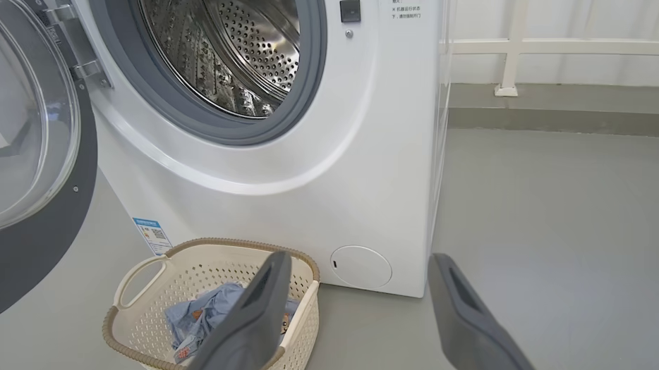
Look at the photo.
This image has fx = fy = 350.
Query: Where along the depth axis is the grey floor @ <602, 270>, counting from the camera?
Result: 22.8 in
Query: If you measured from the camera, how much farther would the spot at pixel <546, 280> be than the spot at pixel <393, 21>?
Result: 9.3 in
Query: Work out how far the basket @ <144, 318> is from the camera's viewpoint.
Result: 20.7 in
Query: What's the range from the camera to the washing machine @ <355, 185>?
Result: 18.5 in
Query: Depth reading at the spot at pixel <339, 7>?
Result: 14.4 in
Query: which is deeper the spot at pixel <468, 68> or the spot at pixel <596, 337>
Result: The spot at pixel <468, 68>
